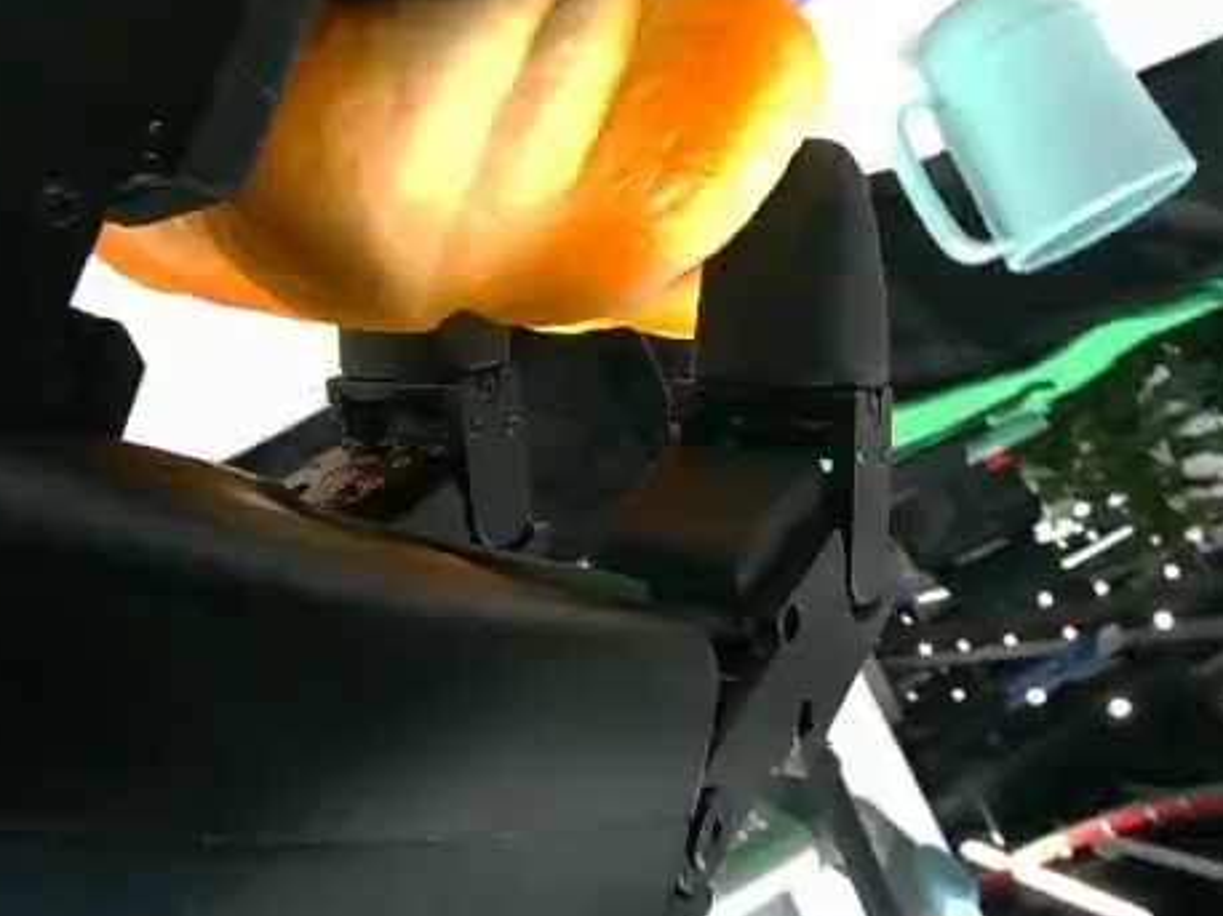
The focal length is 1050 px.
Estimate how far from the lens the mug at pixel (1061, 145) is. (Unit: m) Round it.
0.38 m.
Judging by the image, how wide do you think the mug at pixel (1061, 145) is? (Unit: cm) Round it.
9 cm.
